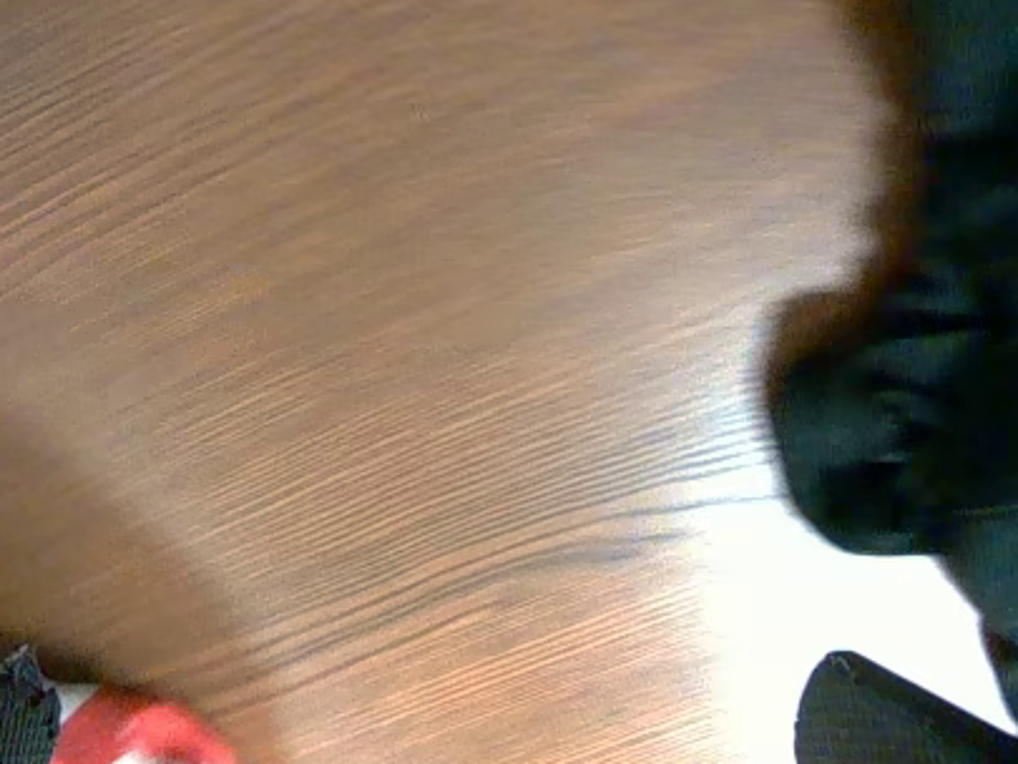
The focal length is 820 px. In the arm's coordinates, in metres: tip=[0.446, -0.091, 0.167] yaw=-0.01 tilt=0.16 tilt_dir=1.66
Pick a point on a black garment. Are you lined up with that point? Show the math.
Black garment: at (1009, 428)
Where the gripper would land: (434, 359)
Error right in the image ≈ 0.165 m
Error up in the image ≈ -0.012 m
Image right, in the arm's axes = (cos(yaw), sin(yaw)) = (cos(-0.01), sin(-0.01)) = (1.000, -0.010)
Image up, in the arm's axes = (-sin(yaw), cos(yaw)) = (0.010, 1.000)
Move = error right × image right + error up × image up = 0.165 × (1.000, -0.010) + (-0.012) × (0.010, 1.000) = (0.165, -0.014) m
Goal = tip + move = (0.446, -0.091) + (0.165, -0.014) = (0.611, -0.105) m
Distance to move = √(0.165² + (-0.014)²) = 0.166 m
Lined up (within 0.02 m)? 0.166 ≥ 0.02, so no
